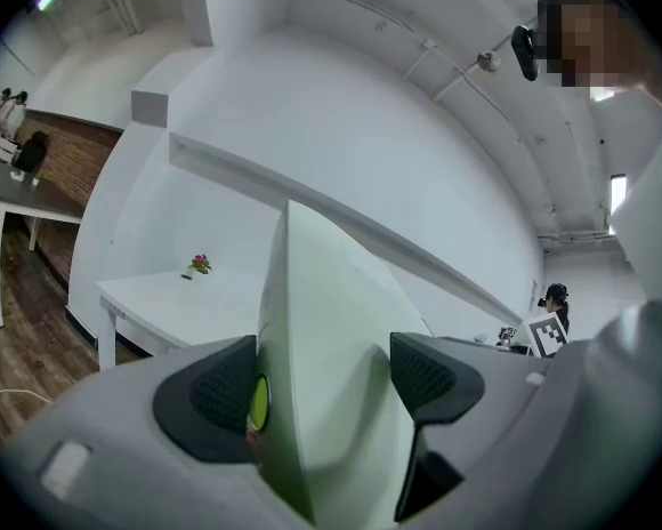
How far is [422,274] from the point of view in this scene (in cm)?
139.1

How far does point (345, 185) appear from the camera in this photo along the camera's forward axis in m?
0.974

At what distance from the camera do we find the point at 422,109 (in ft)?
3.842

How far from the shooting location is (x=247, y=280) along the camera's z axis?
3.279ft

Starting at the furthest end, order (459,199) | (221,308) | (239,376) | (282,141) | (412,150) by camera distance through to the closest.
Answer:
(459,199) > (412,150) > (282,141) > (221,308) > (239,376)

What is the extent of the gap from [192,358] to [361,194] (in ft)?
3.583

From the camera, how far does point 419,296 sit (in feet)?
4.547

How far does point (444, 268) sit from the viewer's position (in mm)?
1399

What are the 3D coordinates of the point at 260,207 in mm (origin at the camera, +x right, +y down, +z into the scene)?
(-449, -366, 1012)

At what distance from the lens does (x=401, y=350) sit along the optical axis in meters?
0.080

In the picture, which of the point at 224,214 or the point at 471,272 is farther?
the point at 471,272

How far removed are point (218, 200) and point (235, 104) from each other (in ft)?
2.157

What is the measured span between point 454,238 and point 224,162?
1857 mm

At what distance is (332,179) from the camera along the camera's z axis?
95.1cm

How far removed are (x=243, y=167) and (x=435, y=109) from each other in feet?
6.404

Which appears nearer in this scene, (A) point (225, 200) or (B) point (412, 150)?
(A) point (225, 200)

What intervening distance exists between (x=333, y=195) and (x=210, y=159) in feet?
2.915

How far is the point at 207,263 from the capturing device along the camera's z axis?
2.768 feet

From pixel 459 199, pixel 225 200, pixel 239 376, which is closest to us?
pixel 239 376

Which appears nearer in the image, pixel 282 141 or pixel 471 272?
pixel 282 141

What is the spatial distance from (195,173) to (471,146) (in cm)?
268.6

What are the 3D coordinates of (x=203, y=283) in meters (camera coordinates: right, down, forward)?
(-0.753, 0.121, 0.882)

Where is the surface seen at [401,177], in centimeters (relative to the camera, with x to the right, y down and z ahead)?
(50.4, -61.7, 109.0)
